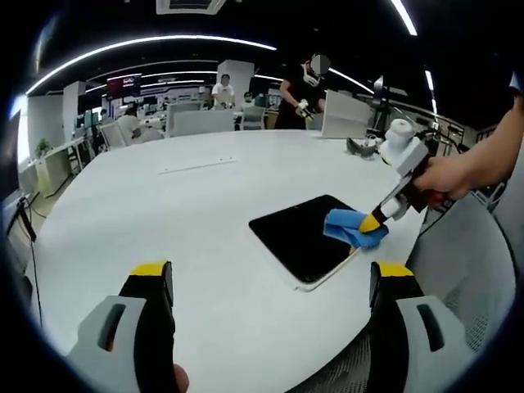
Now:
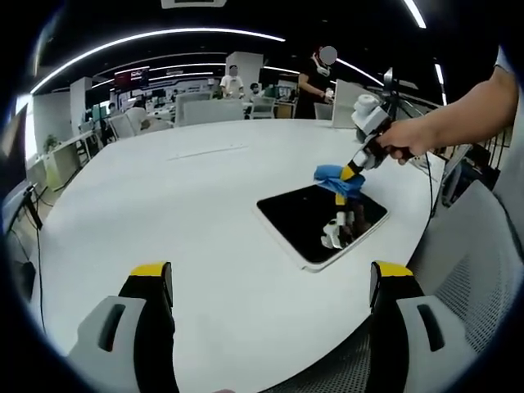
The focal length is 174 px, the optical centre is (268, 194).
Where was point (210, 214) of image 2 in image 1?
[203, 234]
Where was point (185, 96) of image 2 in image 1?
[176, 105]
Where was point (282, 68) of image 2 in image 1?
[273, 77]
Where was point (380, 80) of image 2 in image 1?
[370, 88]
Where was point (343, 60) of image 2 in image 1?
[333, 68]
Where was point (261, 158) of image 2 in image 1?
[252, 173]
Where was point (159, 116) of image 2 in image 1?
[150, 124]
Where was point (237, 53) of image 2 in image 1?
[229, 61]
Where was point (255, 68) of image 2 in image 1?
[245, 77]
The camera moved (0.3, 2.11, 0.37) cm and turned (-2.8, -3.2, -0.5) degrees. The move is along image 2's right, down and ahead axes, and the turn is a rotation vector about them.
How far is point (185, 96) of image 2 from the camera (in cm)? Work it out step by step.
Match in image 1: (176, 105)
Lens distortion: too large to triangulate
Depth ≈ 145.7 cm
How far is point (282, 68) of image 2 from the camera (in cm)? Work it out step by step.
Match in image 1: (273, 77)
Lens distortion: too large to triangulate
Depth ≈ 422.2 cm
